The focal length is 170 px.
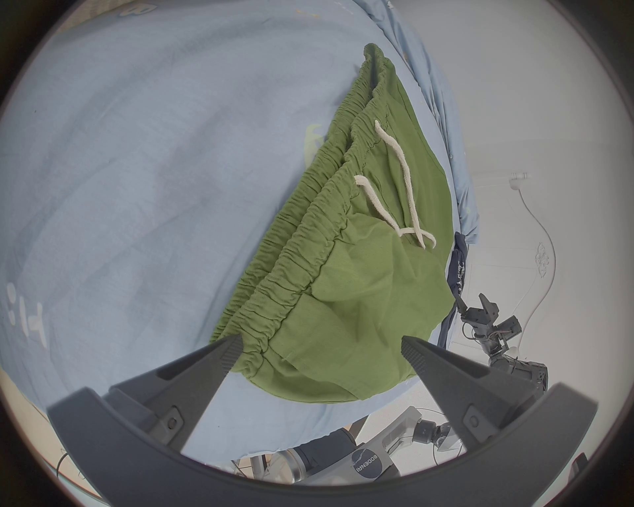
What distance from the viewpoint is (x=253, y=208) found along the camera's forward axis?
0.100m

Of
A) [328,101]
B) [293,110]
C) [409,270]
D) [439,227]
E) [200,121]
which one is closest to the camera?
[200,121]

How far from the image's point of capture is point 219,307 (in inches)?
3.56

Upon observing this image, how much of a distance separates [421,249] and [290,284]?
0.200 metres

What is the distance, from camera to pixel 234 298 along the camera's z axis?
0.095m

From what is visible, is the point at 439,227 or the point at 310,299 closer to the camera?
the point at 310,299

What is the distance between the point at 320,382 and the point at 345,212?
0.461 ft

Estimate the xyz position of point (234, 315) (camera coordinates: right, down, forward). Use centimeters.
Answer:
(-4.9, 3.7, 9.4)

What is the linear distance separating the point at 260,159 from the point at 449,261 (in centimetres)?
62.2

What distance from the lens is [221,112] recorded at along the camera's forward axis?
3.10 inches

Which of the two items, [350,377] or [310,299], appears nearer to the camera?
[310,299]

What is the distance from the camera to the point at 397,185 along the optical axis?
170mm

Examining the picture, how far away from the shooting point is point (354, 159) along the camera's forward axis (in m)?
0.123

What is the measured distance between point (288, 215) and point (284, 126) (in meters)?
0.069

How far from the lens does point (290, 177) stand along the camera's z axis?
0.114m

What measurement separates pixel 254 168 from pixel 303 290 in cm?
8.6

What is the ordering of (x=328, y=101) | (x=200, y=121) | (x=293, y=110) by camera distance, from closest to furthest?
(x=200, y=121) < (x=293, y=110) < (x=328, y=101)

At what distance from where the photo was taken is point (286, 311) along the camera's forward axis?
10.7 centimetres

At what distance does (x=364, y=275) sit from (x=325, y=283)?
3.5cm

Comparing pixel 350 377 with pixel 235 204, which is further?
pixel 350 377

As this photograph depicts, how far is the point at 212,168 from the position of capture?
0.271ft

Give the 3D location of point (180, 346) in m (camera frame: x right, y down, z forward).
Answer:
(-0.078, 0.053, 0.075)

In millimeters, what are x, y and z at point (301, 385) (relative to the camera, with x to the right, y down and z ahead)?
(-12, 103, 114)
